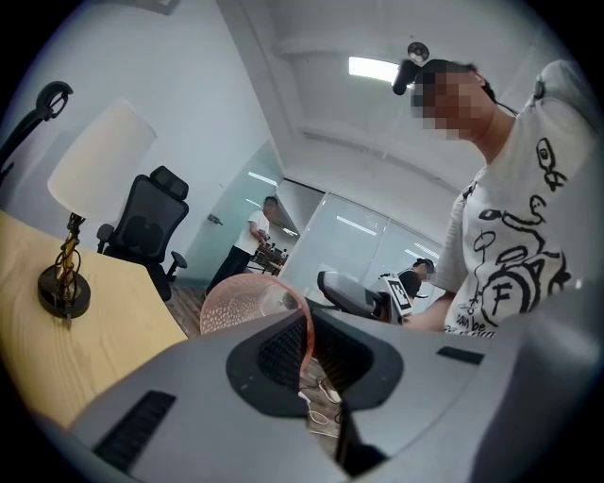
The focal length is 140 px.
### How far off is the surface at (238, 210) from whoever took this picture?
192.4 centimeters.

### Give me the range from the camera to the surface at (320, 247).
205.4 centimeters.

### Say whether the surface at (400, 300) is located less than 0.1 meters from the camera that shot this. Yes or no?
No.

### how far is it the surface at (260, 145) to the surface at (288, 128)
83.9 centimeters.

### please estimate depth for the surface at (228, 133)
126.3 centimeters.

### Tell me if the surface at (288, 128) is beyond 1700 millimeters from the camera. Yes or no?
Yes.

